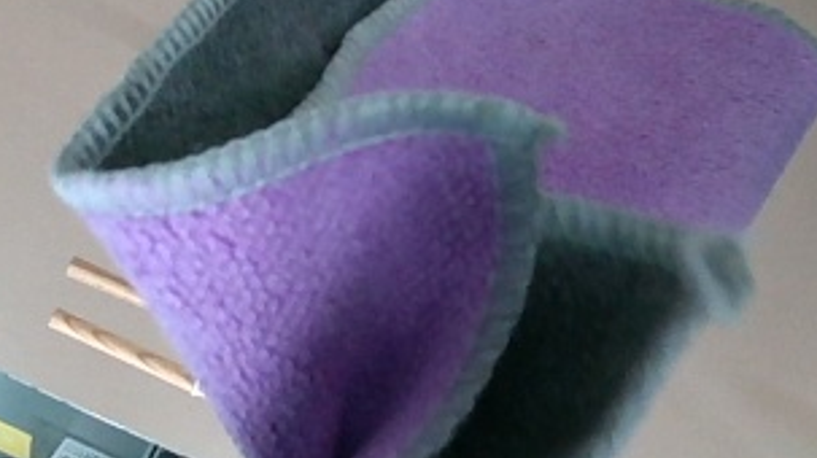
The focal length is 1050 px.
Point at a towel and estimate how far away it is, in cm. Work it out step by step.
Position in the image: (430, 179)
Edges: (114, 89), (614, 452)
Span in pixels = √((614 − 114)² + (452 − 89)²) = 618 px
Real span ≈ 7.9 cm
Distance from the camera = focal length × real span / span in pixels = 1050 × 7.9 / 618 = 13.4 cm
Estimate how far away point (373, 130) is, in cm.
12.1
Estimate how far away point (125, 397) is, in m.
1.237
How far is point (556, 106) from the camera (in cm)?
16.9
